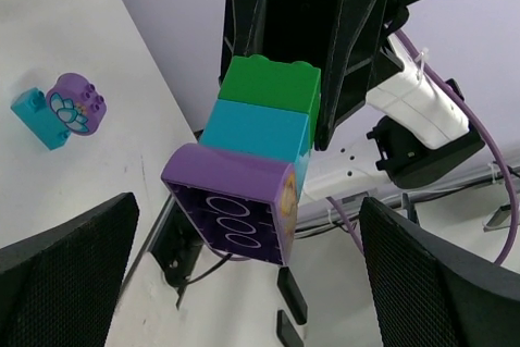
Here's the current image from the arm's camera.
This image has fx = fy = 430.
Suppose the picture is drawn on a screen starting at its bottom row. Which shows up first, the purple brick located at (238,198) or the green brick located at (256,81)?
the purple brick

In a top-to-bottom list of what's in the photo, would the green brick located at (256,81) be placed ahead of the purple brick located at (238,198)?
yes

